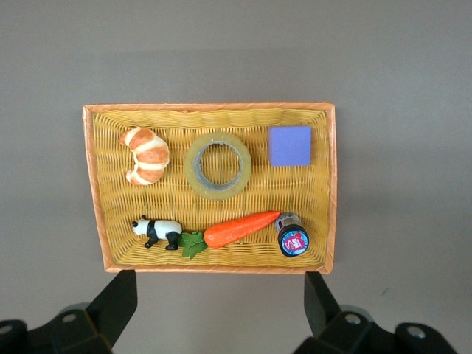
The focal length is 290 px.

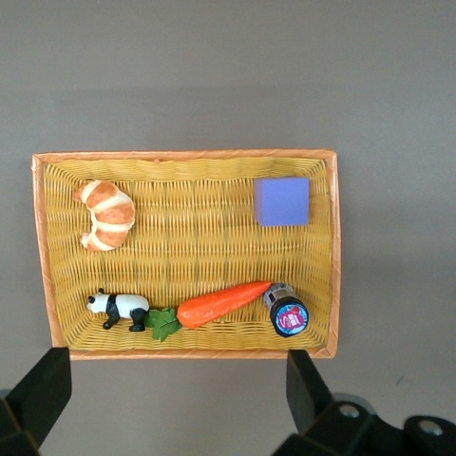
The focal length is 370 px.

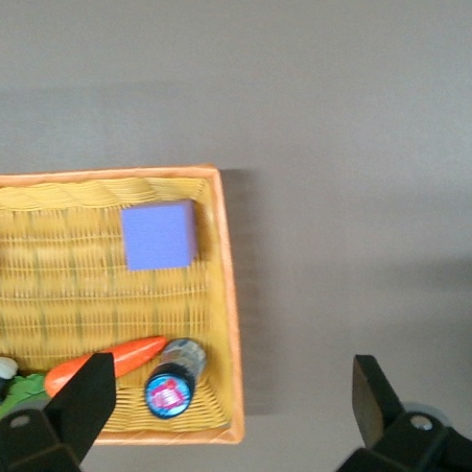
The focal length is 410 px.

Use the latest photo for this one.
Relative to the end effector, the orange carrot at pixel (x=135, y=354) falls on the left.
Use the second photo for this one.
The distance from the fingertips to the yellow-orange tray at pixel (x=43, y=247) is 38.1 cm.
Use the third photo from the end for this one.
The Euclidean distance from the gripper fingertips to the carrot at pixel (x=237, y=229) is 34.4 cm.
